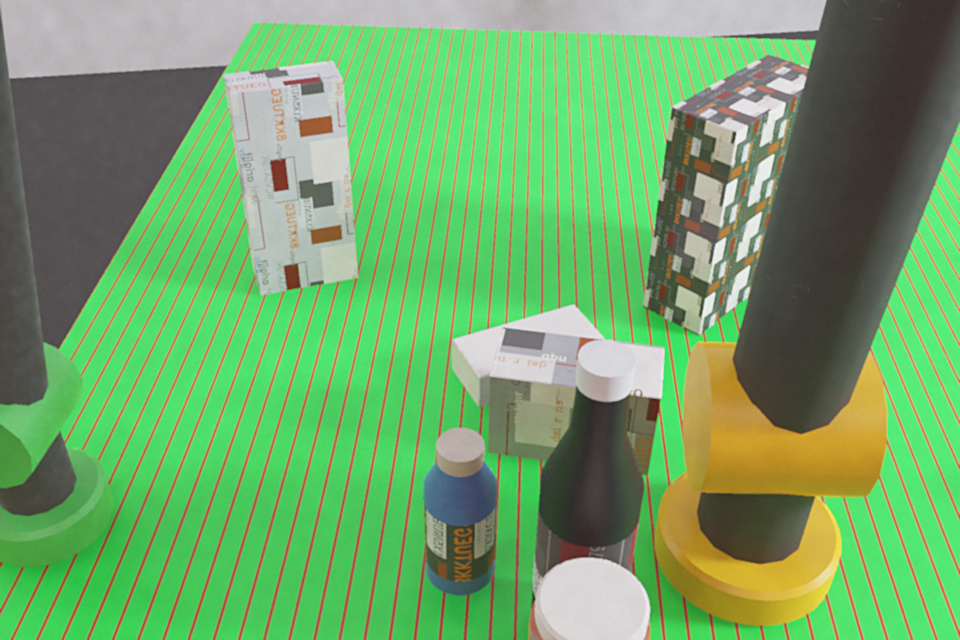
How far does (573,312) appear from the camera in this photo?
2.881 feet

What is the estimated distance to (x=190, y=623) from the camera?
66.4 cm

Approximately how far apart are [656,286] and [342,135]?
31.2 centimetres

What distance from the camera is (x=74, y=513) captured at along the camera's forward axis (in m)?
0.69

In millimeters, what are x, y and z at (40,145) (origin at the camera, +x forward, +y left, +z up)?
(2554, 1114, 442)

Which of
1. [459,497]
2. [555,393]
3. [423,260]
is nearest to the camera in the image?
[459,497]

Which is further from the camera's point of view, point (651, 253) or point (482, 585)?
point (651, 253)

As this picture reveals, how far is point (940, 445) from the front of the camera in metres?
0.80

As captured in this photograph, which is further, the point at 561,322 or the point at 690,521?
the point at 561,322

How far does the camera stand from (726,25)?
3.15m

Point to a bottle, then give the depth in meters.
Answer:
(460,515), 0.634 meters

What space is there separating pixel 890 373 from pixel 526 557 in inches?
14.97

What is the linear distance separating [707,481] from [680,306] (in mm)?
324

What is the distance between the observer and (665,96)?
129.5cm

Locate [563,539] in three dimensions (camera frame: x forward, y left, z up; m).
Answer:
(0.577, -0.048, -0.126)

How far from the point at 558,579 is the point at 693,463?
5.92 inches

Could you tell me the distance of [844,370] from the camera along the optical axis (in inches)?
21.81

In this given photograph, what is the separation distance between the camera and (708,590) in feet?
2.17
